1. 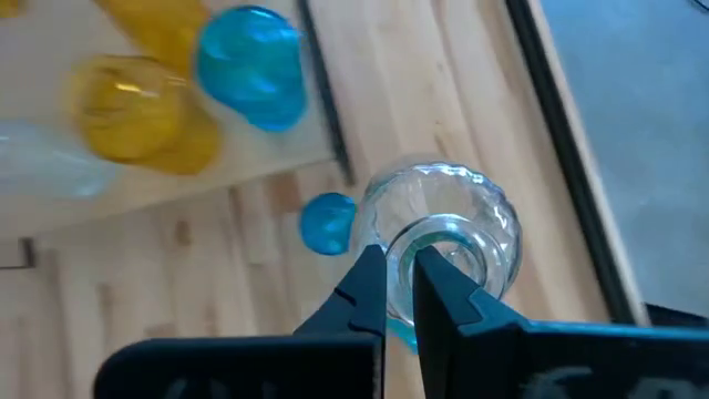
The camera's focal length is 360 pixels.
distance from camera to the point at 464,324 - 60 millimetres
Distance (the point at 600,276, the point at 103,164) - 530 millimetres
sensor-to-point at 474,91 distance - 458 millimetres
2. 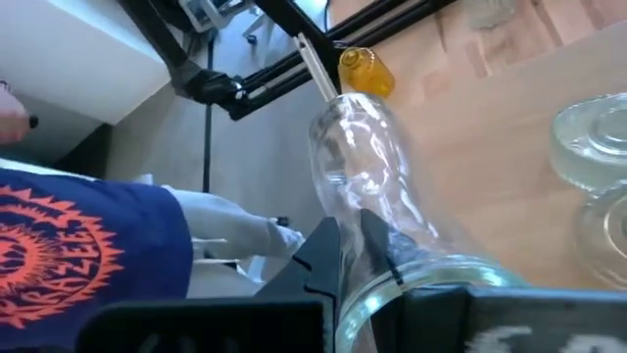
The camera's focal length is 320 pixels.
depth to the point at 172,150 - 2580 millimetres
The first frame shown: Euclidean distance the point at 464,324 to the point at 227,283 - 419 millimetres
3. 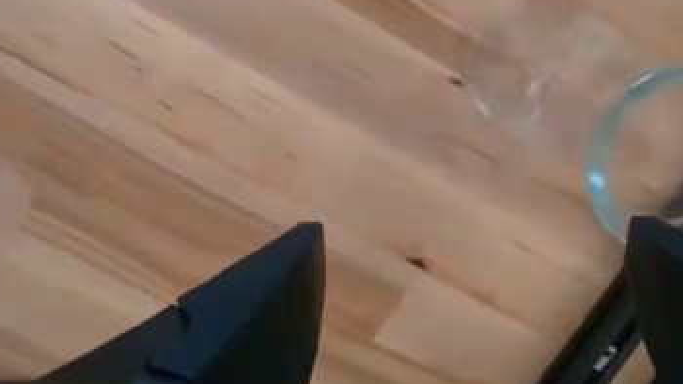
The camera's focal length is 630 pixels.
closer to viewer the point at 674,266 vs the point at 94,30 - the point at 674,266
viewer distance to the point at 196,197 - 298 millimetres
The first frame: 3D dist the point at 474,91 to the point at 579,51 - 1212 millimetres
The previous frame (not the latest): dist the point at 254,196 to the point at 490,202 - 1702 millimetres
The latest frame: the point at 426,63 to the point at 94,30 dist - 140 millimetres
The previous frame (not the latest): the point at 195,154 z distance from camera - 2365 millimetres
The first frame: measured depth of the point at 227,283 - 431 millimetres
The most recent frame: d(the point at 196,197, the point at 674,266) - 242 millimetres
